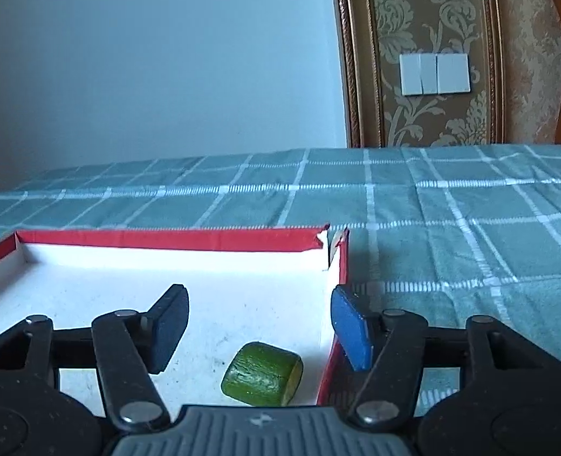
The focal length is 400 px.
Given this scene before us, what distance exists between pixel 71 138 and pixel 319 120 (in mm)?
587

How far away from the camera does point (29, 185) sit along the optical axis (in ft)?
2.109

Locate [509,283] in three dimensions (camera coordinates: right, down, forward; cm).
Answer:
(16.8, 4.3, 26.0)

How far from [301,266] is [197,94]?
0.654 meters

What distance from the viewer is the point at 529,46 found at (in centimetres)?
83.5

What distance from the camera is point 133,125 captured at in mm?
858

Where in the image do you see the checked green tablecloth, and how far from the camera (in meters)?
(506, 246), 0.309 meters

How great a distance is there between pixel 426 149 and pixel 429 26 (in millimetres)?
366

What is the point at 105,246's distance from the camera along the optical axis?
0.336 metres

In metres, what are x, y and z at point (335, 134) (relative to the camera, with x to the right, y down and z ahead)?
(0.125, -0.209, 0.891)

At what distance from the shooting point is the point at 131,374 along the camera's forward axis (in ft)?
0.224

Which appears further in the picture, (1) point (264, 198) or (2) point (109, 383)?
(1) point (264, 198)

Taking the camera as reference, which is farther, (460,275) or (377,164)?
(377,164)

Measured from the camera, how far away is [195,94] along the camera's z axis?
0.841m

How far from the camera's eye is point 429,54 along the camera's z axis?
77.3 cm

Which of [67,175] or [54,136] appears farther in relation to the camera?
[54,136]

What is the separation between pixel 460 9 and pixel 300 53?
385mm

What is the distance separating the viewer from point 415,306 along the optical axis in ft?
0.848

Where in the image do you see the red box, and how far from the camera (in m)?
[168,238], 0.327 m
